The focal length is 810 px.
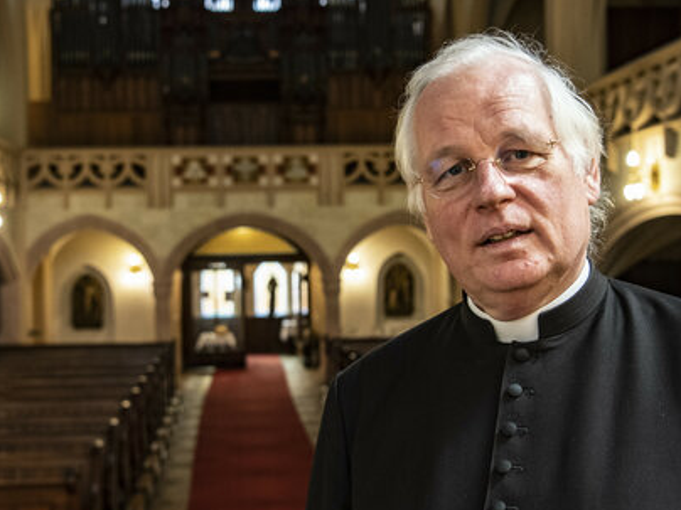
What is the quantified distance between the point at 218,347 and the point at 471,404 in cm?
1655

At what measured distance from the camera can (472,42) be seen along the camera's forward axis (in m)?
1.37

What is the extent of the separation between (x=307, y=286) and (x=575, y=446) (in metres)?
17.3

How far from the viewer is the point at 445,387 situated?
1.42 meters

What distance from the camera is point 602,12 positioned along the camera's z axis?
33.9 feet

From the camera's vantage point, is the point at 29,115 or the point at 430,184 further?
the point at 29,115

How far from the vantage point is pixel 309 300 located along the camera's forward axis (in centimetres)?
1742

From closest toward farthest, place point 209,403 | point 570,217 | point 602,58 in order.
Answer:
point 570,217
point 602,58
point 209,403

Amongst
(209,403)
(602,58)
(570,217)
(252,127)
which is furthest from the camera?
(252,127)

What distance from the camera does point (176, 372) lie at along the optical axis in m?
14.5

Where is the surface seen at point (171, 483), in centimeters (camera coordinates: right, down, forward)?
(-179, 242, 850)

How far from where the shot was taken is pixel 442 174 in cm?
131

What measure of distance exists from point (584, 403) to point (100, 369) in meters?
9.39

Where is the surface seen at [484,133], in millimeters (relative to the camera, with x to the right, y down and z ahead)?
(224, -189, 1277)

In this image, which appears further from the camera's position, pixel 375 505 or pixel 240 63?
pixel 240 63

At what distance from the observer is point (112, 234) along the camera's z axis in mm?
14658

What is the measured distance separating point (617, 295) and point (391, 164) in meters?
13.7

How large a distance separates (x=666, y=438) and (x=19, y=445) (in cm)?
561

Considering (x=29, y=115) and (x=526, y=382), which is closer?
(x=526, y=382)

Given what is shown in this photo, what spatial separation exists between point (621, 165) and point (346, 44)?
8.11 metres

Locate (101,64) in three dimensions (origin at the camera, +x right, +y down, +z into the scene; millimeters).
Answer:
(-4569, -3646, 15461)

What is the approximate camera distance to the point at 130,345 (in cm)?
1210

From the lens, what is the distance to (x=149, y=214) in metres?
14.4
